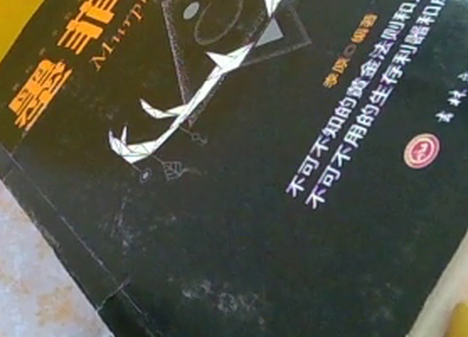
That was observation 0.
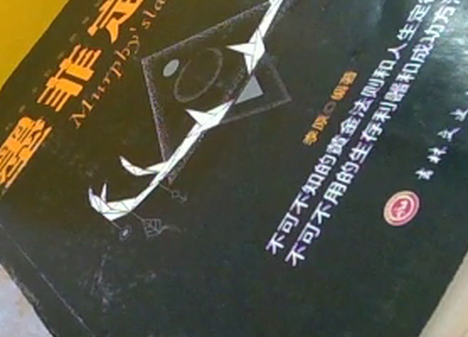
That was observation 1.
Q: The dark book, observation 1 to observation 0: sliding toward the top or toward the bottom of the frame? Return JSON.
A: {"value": "toward the top"}
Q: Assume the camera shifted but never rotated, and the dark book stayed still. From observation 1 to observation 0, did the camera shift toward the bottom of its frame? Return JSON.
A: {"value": "yes"}
